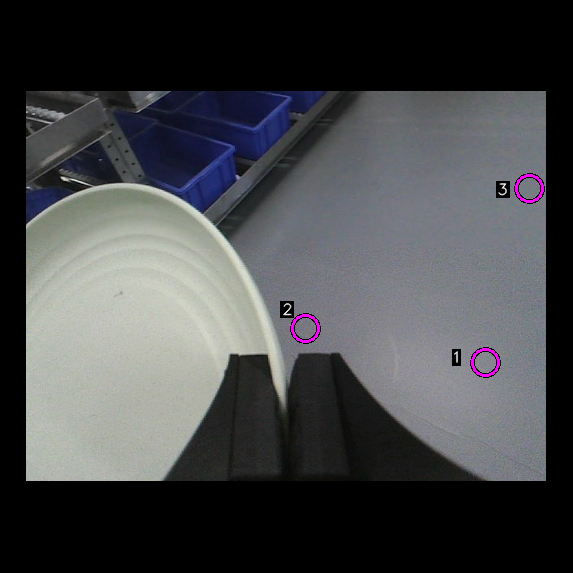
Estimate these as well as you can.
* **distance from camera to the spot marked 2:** 140.4 centimetres
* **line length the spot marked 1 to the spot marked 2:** 56.6 centimetres
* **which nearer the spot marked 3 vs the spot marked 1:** The spot marked 1
